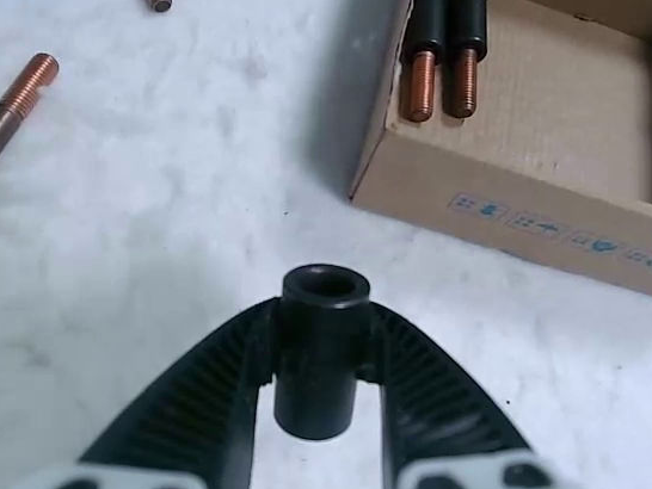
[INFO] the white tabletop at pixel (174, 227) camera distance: 19.5 cm.
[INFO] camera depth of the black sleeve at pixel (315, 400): 12.8 cm.
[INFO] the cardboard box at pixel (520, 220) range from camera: 19.0 cm.
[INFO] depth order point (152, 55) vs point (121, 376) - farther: Point (152, 55).
